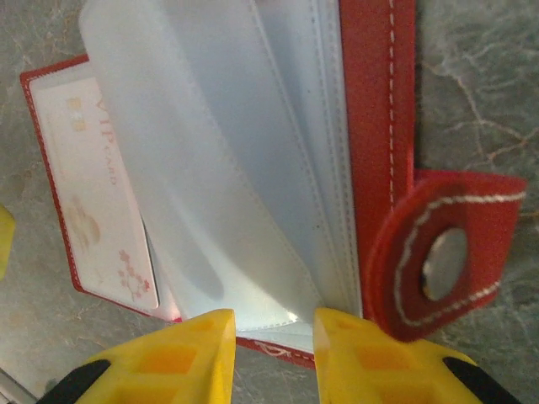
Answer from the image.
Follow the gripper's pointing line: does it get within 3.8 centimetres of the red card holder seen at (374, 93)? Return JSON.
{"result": false}

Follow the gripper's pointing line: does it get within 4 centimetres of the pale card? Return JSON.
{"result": false}

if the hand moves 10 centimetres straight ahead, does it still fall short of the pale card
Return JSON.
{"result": false}

